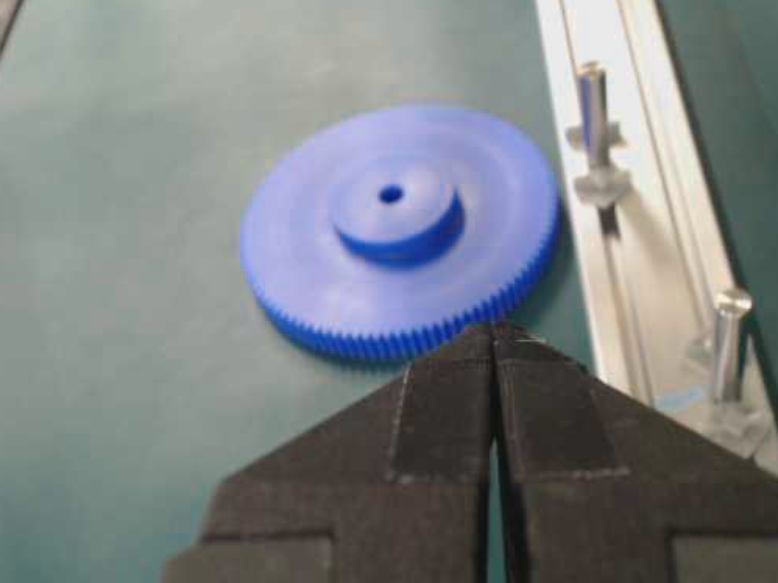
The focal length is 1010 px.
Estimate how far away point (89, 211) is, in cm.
51.3
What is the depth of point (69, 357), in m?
0.454
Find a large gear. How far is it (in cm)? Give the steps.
Pixel: (404, 226)
Opposite edges: (254, 296), (546, 162)
Apparent span = √((546 − 254)² + (296 − 162)²) = 321 px
True span ≈ 14.3 cm
Depth = focal length × true span ÷ apparent span = 1010 × 14.3 ÷ 321 = 45.0 cm
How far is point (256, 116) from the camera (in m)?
0.540
